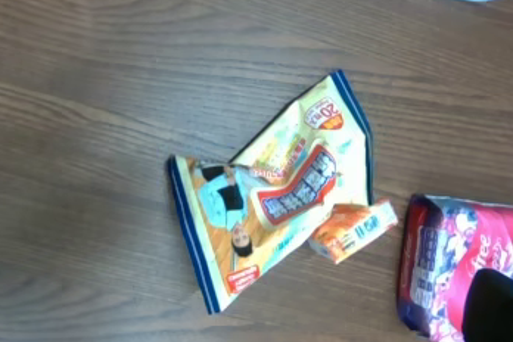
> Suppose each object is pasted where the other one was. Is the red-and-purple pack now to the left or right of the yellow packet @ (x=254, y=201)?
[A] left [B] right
[A]
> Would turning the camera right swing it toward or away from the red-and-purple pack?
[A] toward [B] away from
[A]
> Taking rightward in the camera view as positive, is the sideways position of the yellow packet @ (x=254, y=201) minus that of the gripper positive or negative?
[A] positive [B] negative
[A]
